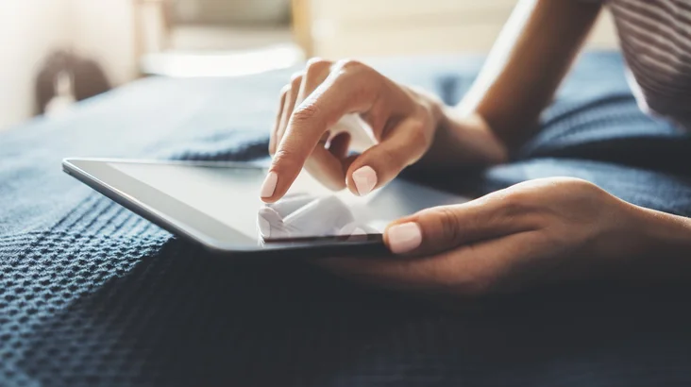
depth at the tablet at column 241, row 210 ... 0.420 meters.
